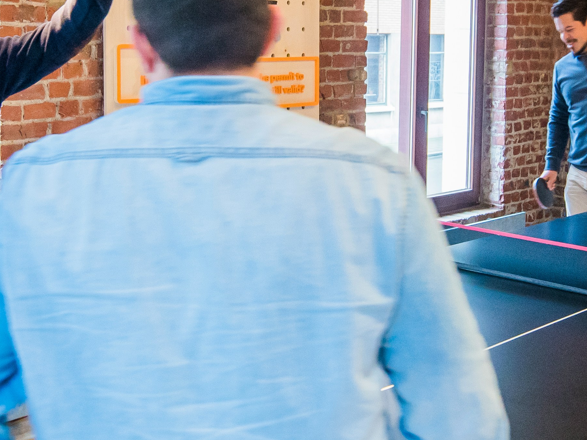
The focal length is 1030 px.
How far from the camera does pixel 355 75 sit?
501cm

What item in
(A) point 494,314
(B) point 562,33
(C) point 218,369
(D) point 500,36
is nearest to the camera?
(C) point 218,369

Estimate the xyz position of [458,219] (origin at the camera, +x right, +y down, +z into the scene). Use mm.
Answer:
(939, -6, 5816)

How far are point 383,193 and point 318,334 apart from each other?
0.16m

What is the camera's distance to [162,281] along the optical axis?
3.33ft

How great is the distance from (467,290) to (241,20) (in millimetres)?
2035

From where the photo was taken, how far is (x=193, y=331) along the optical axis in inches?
39.4

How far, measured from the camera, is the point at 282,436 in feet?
3.28

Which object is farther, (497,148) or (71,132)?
(497,148)

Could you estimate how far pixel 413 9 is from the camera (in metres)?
5.57

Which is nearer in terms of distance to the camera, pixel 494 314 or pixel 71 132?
pixel 71 132

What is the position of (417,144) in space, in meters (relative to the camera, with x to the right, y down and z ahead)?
(0.69, -0.42, 5.68)

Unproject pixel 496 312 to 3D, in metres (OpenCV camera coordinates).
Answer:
(0.55, 0.25, 2.75)

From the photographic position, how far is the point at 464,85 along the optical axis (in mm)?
5967

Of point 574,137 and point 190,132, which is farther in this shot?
point 574,137

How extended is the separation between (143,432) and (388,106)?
4664 mm

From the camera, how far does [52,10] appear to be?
3.77 meters

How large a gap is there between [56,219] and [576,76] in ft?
13.2

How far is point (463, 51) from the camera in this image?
5924 millimetres

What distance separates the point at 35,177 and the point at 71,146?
0.16 ft

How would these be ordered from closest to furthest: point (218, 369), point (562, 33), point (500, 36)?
1. point (218, 369)
2. point (562, 33)
3. point (500, 36)

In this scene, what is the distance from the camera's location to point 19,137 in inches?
147

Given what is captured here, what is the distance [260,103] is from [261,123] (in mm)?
42
